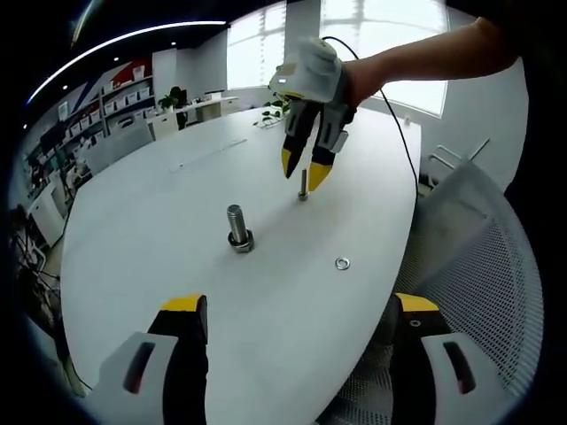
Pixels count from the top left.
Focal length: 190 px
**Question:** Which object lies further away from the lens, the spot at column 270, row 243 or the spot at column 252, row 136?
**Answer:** spot at column 252, row 136

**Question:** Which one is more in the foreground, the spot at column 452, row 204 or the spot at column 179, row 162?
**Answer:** spot at column 452, row 204

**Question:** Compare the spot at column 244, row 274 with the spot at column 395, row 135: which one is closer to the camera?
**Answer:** spot at column 244, row 274

